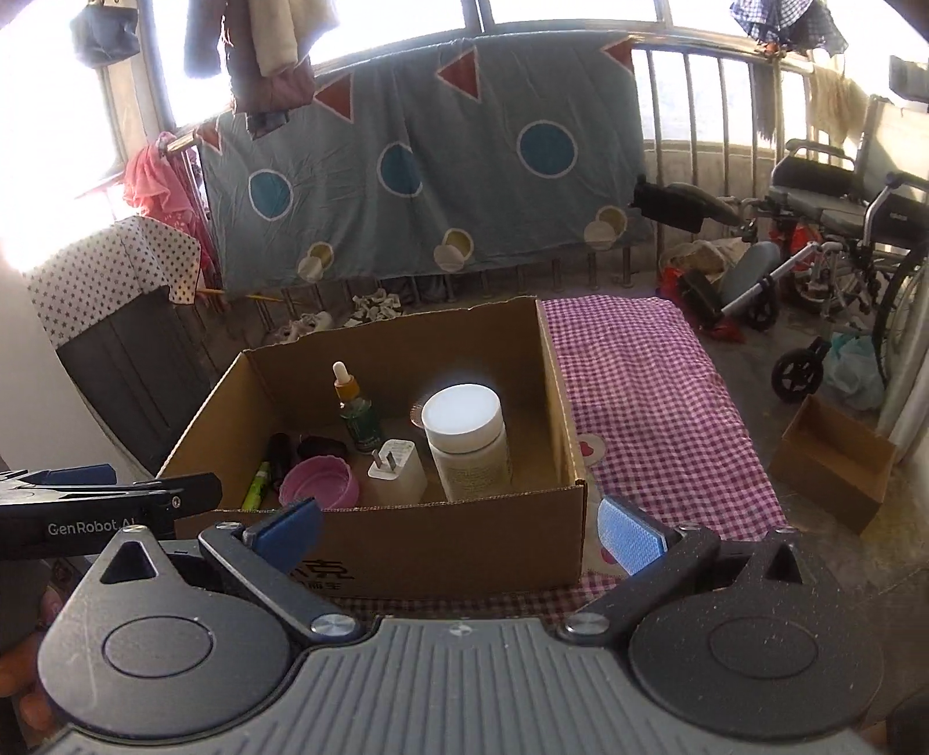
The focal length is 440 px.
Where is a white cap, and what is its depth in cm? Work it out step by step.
Location: (463, 417)
Edge pixels: (425, 431), (500, 406)
Size in pixels = sqrt((500 - 425)**2 + (431 - 406)**2) = 79 px
True size ~ 4.9 cm
Distance = focal length * true size / size in pixels = 440 * 4.9 / 79 = 27.3 cm
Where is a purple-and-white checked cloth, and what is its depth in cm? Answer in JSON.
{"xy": [643, 384], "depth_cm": 42.6}
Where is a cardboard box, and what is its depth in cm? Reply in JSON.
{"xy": [521, 541], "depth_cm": 23.3}
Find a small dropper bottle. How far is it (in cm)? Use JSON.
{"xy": [356, 410], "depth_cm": 39.5}
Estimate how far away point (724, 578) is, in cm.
7.1
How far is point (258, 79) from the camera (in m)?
0.81
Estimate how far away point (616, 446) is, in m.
0.37
